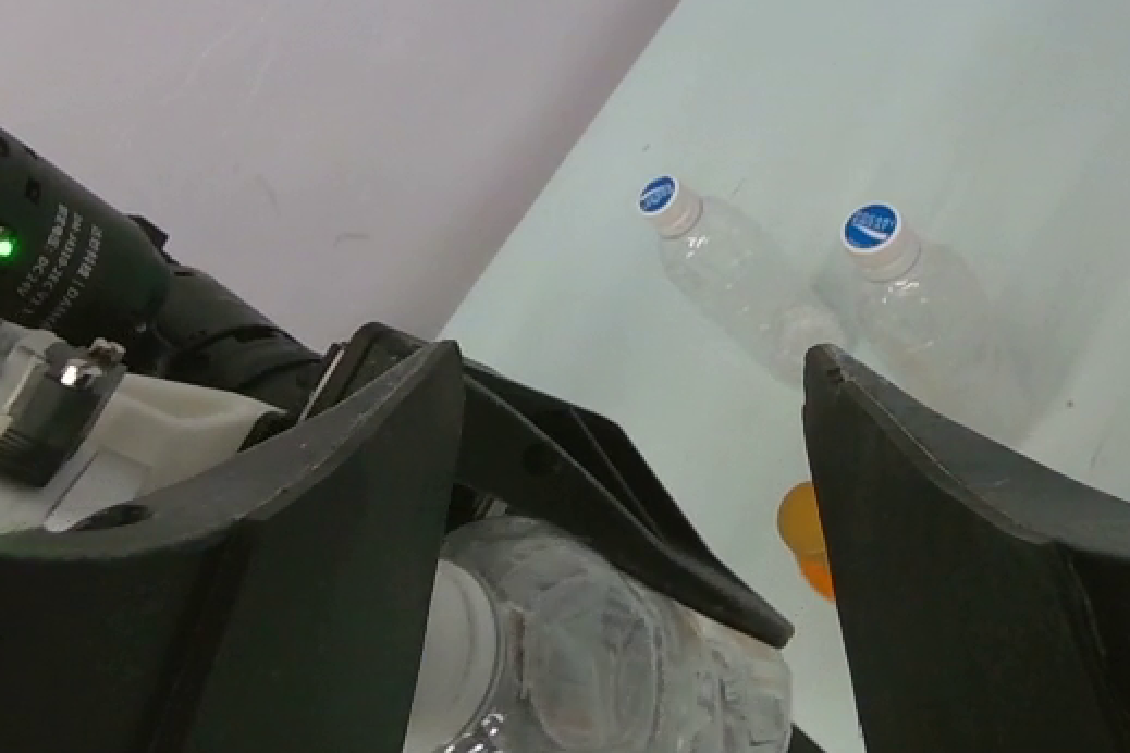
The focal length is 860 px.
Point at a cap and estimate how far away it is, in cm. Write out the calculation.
Position in the image: (880, 240)
Endpoints: (856, 210), (903, 272)
Span in pixels = sqrt((903 - 856)**2 + (272 - 210)**2) = 78 px
Actual span ~ 3.6 cm
Distance from the camera = focal length * actual span / span in pixels = 860 * 3.6 / 78 = 39.7 cm
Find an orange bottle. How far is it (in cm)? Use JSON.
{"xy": [797, 516], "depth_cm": 43.4}
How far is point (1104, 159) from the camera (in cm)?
56.6
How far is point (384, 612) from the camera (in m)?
0.104
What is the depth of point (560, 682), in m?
0.161
